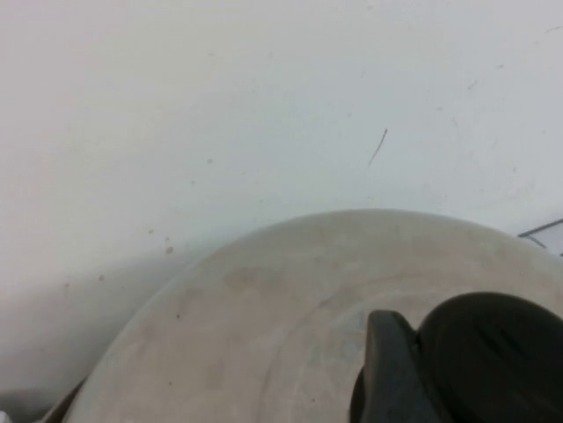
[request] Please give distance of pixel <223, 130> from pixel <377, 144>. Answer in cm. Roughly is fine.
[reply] Roughly 12 cm.
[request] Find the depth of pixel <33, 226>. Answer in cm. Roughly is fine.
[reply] Roughly 28 cm.
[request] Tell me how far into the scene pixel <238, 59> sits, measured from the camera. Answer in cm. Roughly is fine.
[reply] Roughly 27 cm.
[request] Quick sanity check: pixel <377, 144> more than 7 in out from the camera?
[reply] Yes.
